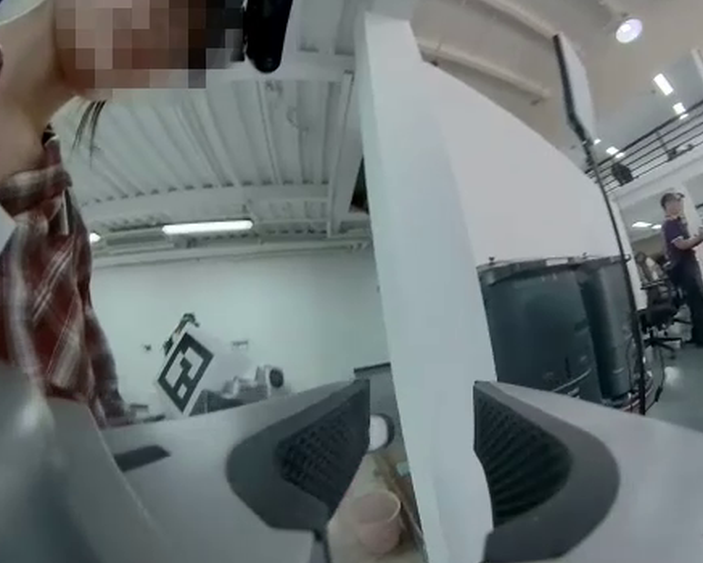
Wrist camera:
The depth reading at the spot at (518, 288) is 0.8 m.
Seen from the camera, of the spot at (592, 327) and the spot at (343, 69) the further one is the spot at (343, 69).
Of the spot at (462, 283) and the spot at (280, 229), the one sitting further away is the spot at (280, 229).
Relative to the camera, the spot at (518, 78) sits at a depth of 3.7 m.
